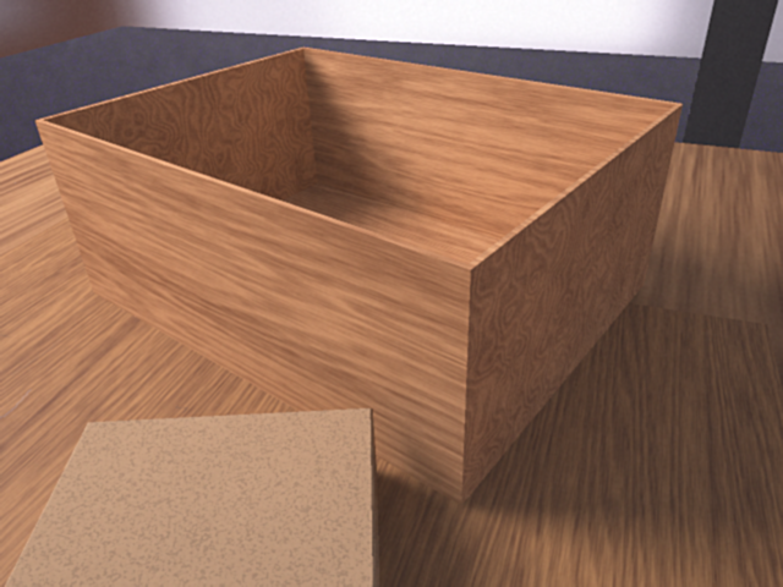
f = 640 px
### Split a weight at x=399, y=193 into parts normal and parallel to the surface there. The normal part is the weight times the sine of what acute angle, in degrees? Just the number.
0

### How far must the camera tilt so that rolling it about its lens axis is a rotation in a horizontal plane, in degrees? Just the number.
57

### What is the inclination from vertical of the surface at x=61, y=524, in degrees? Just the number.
90

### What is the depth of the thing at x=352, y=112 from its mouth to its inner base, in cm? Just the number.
8.8

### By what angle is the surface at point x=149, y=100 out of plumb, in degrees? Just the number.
0

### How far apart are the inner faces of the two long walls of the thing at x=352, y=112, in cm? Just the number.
16.3

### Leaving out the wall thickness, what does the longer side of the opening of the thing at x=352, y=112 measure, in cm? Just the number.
22.0

